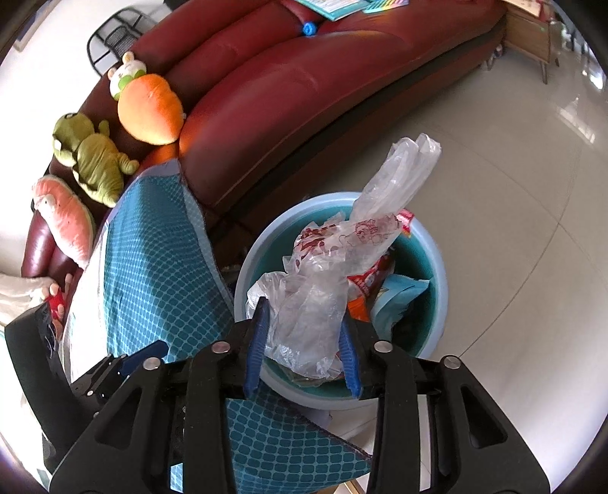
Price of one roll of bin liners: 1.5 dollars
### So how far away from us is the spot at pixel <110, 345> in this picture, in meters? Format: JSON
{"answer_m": 0.277}

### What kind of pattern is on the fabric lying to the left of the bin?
It has a grid-like pattern of small checks.

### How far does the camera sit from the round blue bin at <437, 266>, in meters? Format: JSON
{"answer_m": 0.186}

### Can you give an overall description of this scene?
A black gripper with blue pads is holding a clear plastic bag with red printing over a round bin that contains other litter. A dark red sofa with several plush toys curves around behind it, along with a piece of teal fabric. The floor is covered in pale, shiny tiles.

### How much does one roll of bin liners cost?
1.5 dollars

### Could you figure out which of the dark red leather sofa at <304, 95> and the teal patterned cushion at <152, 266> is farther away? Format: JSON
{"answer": "dark red leather sofa"}

